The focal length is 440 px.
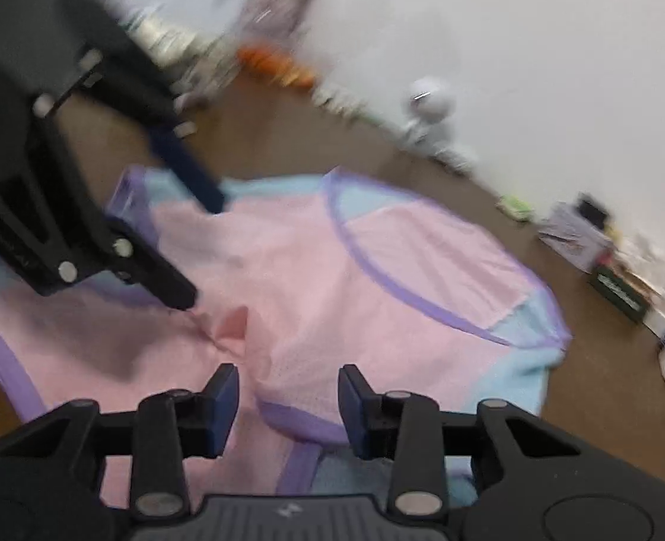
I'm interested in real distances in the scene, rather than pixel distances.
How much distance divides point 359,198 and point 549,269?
278mm

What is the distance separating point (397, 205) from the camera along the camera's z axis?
1.598 feet

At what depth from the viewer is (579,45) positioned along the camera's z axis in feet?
1.91

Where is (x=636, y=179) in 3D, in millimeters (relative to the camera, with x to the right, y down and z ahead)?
(485, -140, 565)

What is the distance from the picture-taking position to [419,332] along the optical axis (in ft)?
0.97

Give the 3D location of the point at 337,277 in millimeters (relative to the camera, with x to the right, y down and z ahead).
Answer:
(4, 5, 315)

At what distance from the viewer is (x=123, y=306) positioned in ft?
0.70

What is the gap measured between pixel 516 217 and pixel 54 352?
0.66 metres

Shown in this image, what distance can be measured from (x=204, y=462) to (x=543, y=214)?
2.285ft

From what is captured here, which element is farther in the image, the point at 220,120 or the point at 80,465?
the point at 220,120

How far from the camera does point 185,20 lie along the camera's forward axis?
123.8cm

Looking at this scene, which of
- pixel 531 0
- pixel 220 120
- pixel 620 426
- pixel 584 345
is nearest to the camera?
pixel 620 426

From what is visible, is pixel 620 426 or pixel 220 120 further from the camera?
pixel 220 120

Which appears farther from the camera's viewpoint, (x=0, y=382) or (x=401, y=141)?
(x=401, y=141)

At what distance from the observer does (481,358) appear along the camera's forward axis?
0.30 meters

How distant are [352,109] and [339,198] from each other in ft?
1.37

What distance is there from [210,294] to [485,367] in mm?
191

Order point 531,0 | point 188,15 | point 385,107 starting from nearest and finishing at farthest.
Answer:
point 531,0 < point 385,107 < point 188,15

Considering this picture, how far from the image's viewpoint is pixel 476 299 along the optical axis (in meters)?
0.37

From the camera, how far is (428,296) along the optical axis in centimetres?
34.3

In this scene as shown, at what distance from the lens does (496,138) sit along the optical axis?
0.73 metres

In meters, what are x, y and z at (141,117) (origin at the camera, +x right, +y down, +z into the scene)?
(-0.092, -0.075, 0.191)

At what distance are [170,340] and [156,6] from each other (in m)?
1.65
